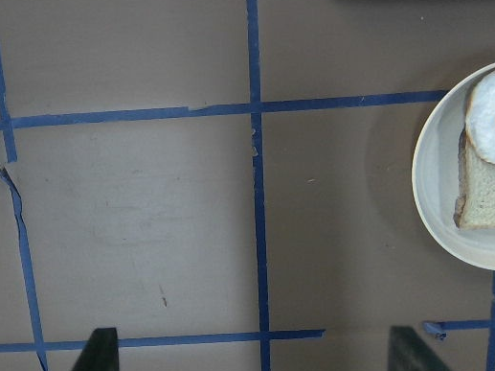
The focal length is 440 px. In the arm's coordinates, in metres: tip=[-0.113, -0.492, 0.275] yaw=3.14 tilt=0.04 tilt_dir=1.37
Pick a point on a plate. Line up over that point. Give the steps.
Plate: pixel (492, 248)
Spot straight below the gripper: (232, 193)
Offset right in the image ≈ 0.256 m
Offset up in the image ≈ -0.060 m
Image right, in the arm's axes = (cos(yaw), sin(yaw)) = (cos(3.14), sin(3.14)) = (-1.000, 0.002)
Image up, in the arm's axes = (-sin(yaw), cos(yaw)) = (-0.002, -1.000)
Move = offset right * image right + offset up * image up = 0.256 * (-1.000, 0.002) + (-0.060) * (-0.002, -1.000) = (-0.256, 0.061) m
New position = tip + move = (-0.113, -0.492) + (-0.256, 0.061) = (-0.369, -0.431) m
Distance to move = sqrt((-0.256)^2 + 0.061^2) = 0.263 m
Already lined up (within 0.02 m)? 0.263 >= 0.02, so no
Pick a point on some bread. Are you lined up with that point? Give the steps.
Bread: pixel (487, 201)
Spot straight below the gripper: (232, 193)
Offset right in the image ≈ 0.240 m
Offset up in the image ≈ -0.010 m
Image right, in the arm's axes = (cos(yaw), sin(yaw)) = (cos(3.14), sin(3.14)) = (-1.000, 0.002)
Image up, in the arm's axes = (-sin(yaw), cos(yaw)) = (-0.002, -1.000)
Move = offset right * image right + offset up * image up = 0.240 * (-1.000, 0.002) + (-0.010) * (-0.002, -1.000) = (-0.240, 0.010) m
New position = tip + move = (-0.113, -0.492) + (-0.240, 0.010) = (-0.353, -0.482) m
Distance to move = sqrt((-0.240)^2 + 0.010^2) = 0.240 m
Lined up (within 0.02 m)? 0.240 >= 0.02, so no
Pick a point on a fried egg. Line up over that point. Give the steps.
Fried egg: pixel (492, 115)
Spot straight below the gripper: (232, 193)
Offset right in the image ≈ 0.232 m
Offset up in the image ≈ 0.071 m
Image right, in the arm's axes = (cos(yaw), sin(yaw)) = (cos(3.14), sin(3.14)) = (-1.000, 0.002)
Image up, in the arm's axes = (-sin(yaw), cos(yaw)) = (-0.002, -1.000)
Move = offset right * image right + offset up * image up = 0.232 * (-1.000, 0.002) + 0.071 * (-0.002, -1.000) = (-0.232, -0.071) m
New position = tip + move = (-0.113, -0.492) + (-0.232, -0.071) = (-0.345, -0.563) m
Distance to move = sqrt((-0.232)^2 + (-0.071)^2) = 0.243 m
Already lined up (within 0.02 m)? 0.243 >= 0.02, so no
